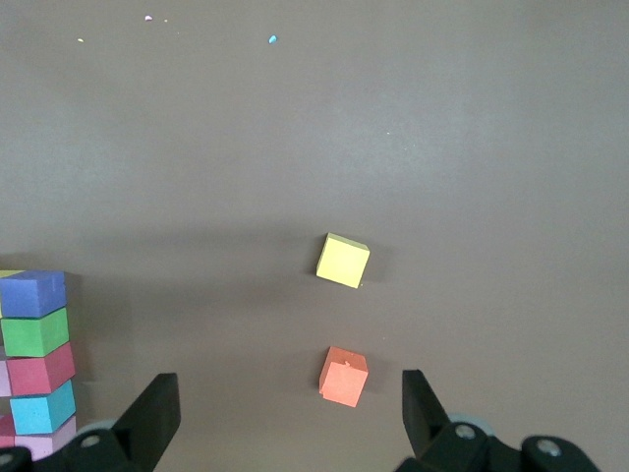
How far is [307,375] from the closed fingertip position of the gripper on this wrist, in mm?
503

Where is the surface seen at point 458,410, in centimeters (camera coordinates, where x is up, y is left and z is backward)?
(-29.4, -24.0, -64.1)

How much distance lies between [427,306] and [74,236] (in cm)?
58.2

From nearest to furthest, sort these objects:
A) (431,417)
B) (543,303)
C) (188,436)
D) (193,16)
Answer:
(431,417), (193,16), (543,303), (188,436)

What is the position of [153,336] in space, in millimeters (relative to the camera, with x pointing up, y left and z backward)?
(-166, 272, -632)

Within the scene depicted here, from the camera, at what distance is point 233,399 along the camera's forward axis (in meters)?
0.646

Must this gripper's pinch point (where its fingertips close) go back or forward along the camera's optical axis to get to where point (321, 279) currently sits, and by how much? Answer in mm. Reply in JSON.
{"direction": "forward", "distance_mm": 447}

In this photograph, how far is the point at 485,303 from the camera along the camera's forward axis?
0.612 metres

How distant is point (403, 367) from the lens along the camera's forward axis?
63.1 cm

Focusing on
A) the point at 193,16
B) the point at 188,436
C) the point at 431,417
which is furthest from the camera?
the point at 188,436

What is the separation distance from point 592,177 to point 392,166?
30.7cm

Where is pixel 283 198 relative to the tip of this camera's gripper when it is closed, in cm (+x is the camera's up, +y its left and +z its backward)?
(12.1, 4.1, -42.9)

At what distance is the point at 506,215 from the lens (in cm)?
59.0

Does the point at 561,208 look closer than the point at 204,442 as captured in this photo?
Yes

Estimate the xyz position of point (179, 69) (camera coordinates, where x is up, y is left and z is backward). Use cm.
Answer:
(25.2, 20.6, -56.7)

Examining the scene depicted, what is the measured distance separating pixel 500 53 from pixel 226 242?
1.647ft

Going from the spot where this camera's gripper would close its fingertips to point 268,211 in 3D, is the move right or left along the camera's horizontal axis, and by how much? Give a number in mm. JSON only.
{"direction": "left", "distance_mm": 64}

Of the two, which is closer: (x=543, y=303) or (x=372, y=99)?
(x=372, y=99)

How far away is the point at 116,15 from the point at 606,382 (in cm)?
96.8

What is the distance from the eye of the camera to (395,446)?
0.654m

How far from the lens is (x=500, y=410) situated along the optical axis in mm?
640

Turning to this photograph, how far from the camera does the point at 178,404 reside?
0.156 m

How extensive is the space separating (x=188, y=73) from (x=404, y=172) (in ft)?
1.179

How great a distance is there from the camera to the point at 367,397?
0.640m

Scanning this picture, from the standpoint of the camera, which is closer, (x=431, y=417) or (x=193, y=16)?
(x=431, y=417)

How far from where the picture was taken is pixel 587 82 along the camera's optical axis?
1.831 feet

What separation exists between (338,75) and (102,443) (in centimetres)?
55.7
